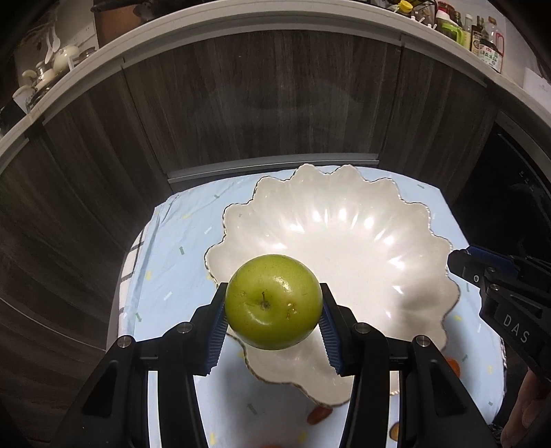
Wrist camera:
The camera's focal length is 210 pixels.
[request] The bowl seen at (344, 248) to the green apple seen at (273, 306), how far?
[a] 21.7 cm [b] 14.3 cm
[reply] a
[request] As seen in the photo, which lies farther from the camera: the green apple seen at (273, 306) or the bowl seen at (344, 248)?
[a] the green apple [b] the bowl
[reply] b
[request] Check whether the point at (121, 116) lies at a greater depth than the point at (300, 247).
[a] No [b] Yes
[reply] b
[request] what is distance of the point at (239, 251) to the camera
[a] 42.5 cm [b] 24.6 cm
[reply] b
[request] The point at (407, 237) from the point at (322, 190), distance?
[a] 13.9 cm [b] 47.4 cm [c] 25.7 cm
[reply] a
